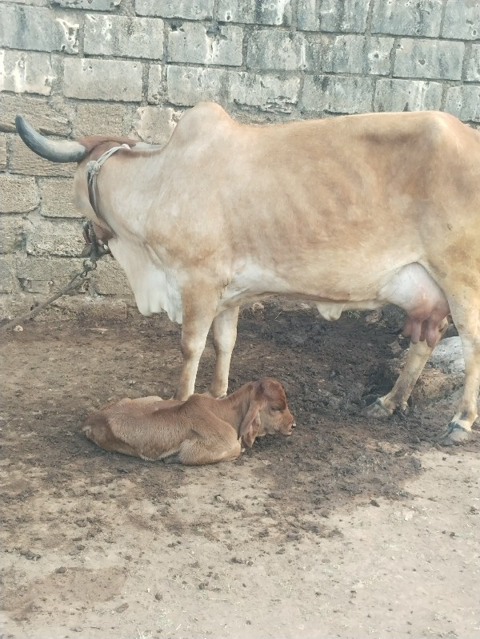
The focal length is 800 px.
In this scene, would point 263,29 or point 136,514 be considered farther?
point 263,29

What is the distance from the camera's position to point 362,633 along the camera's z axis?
9.64 ft

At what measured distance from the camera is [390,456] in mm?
4547

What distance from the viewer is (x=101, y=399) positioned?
536 cm

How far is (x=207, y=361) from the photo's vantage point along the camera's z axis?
6.31 metres

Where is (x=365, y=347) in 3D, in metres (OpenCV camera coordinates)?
(1.03, 0.23, 6.62)

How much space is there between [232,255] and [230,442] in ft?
3.62

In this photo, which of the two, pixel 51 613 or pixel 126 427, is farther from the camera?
pixel 126 427

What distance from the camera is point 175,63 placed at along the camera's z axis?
654 centimetres

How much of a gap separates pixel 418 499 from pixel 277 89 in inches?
152

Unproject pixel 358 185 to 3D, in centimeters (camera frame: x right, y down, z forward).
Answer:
(67, -76, 456)

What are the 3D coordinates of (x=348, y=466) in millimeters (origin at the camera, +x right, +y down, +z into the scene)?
(591, 804, 4375)

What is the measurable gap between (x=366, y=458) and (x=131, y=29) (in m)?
3.99

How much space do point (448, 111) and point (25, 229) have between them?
3714mm

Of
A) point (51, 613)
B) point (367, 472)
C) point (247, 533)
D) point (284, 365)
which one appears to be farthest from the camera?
point (284, 365)

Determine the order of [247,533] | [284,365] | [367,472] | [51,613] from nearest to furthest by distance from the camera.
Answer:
[51,613]
[247,533]
[367,472]
[284,365]

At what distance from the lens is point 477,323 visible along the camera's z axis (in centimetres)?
472

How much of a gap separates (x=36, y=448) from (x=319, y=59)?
13.0 ft

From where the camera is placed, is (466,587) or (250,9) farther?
(250,9)

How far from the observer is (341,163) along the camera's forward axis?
181 inches

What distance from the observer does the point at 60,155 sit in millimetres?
5047

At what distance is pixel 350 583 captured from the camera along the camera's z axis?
3271mm

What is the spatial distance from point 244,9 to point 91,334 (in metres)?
2.95
